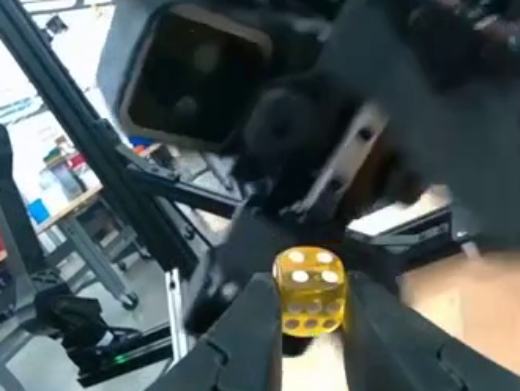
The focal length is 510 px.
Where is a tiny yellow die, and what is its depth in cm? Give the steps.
Position in the image: (309, 275)
Opposite edges: (304, 247), (319, 332)
Span in pixels = sqrt((319 - 304)**2 + (332 - 247)**2) = 86 px
Actual span ~ 1.9 cm
Depth = focal length * actual span / span in pixels = 510 * 1.9 / 86 = 11.3 cm
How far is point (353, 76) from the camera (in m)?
0.150
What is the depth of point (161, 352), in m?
0.682
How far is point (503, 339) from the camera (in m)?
0.358
